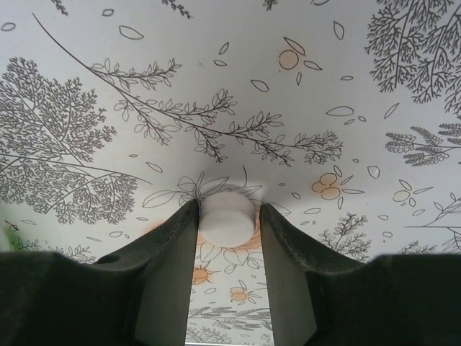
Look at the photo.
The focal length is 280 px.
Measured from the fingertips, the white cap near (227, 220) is 1.1 cm away.
